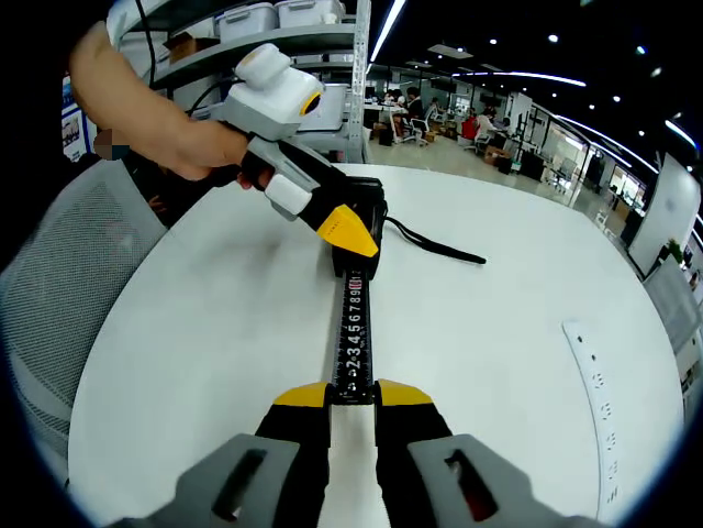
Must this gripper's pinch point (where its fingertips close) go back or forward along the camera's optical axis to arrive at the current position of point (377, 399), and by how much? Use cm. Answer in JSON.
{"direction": "back", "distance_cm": 3.6}

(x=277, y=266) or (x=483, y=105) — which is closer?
(x=277, y=266)

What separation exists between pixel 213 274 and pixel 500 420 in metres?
0.311

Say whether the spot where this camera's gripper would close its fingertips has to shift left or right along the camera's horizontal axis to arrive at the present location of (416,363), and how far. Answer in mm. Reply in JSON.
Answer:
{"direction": "right", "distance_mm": 44}

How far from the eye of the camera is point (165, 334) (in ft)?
0.536

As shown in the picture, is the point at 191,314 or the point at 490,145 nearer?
the point at 191,314

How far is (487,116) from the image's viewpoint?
3.747 metres

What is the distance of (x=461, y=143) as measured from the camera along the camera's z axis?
13.197 ft

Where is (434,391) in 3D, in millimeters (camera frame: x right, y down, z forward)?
(59, 89, 151)

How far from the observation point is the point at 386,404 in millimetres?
80

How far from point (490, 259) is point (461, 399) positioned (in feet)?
0.643

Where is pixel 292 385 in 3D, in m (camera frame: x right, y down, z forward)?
(-0.046, 0.082, 0.150)

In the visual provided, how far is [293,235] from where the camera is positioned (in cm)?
28.3

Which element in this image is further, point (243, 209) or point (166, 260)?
point (243, 209)

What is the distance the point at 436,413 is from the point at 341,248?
16.7cm

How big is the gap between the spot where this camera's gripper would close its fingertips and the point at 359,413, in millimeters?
37

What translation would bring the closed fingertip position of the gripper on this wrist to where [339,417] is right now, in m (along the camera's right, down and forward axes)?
(-0.015, 0.037, 0.010)

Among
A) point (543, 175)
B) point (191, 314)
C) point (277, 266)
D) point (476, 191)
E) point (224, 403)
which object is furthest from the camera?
point (543, 175)

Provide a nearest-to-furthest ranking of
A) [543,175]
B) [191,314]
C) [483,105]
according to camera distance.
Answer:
[191,314], [543,175], [483,105]

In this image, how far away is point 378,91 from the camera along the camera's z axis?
12.830 feet

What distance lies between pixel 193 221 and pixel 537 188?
15.627 ft

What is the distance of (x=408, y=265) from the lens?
0.250 m

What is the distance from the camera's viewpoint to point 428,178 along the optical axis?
466 mm

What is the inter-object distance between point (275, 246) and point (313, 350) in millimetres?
144

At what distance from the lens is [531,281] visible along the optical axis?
9.53 inches

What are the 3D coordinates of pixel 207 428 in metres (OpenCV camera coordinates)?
(-0.108, 0.113, 0.114)

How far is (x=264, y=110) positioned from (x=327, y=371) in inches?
8.57
